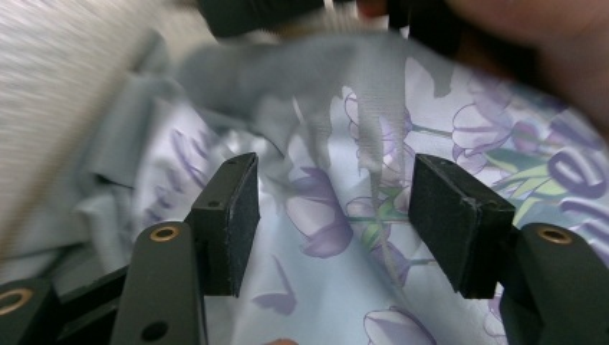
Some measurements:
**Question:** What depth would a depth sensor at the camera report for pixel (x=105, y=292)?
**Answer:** About 6.5 cm

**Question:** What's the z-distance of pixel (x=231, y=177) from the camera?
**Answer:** About 8.6 cm

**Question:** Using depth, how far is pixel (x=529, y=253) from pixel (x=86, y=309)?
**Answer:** About 8.9 cm

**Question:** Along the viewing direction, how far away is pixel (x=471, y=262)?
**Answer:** About 7.2 cm

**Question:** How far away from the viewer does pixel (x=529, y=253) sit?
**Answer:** About 6.0 cm

